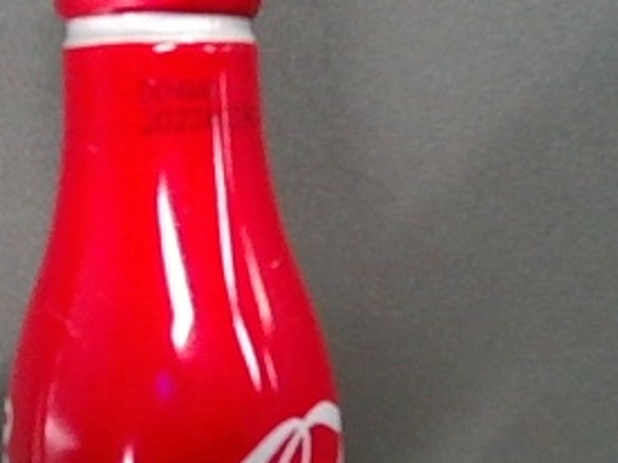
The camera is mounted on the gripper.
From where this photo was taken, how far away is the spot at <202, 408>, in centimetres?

10.7

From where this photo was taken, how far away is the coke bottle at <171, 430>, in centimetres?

10.6

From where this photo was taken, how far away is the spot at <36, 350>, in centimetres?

11.4

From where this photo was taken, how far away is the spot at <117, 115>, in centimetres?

11.2

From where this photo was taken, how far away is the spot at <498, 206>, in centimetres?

16.0

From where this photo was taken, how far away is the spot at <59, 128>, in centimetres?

14.5

